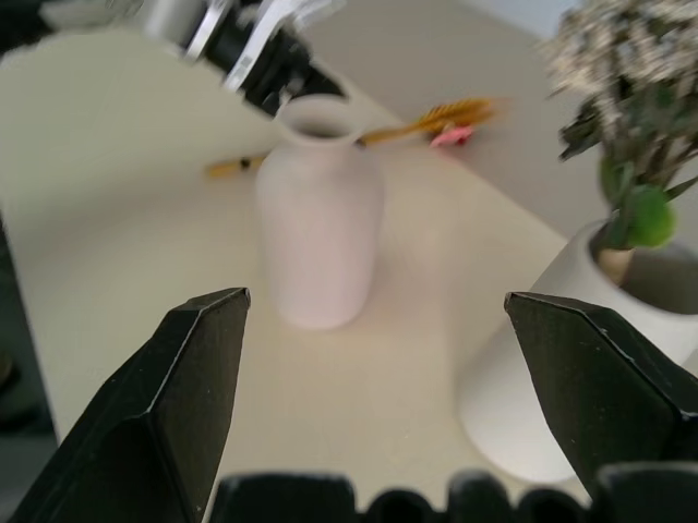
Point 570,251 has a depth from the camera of 186 mm.
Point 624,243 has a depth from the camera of 176 mm.
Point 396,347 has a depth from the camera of 305 mm.
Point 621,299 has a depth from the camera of 163 mm.
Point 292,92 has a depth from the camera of 302 mm.
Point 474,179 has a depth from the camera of 458 mm.
